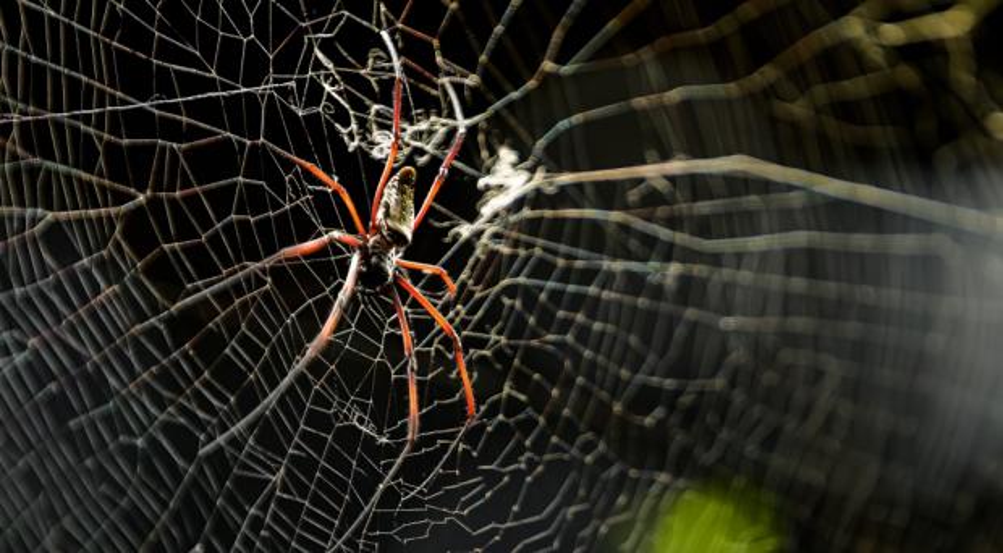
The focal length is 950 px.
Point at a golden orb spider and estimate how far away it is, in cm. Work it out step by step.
Position in the image: (379, 269)
Endpoints: (345, 536), (389, 36)
Size in the image = √((389 - 345)² + (536 - 36)²) = 502 px
Physical size ≈ 10.2 cm
Distance from the camera = focal length · physical size / size in the image = 950 · 10.2 / 502 = 19.3 cm
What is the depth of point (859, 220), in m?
0.261
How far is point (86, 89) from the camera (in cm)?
17.3
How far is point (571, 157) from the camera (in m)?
0.268
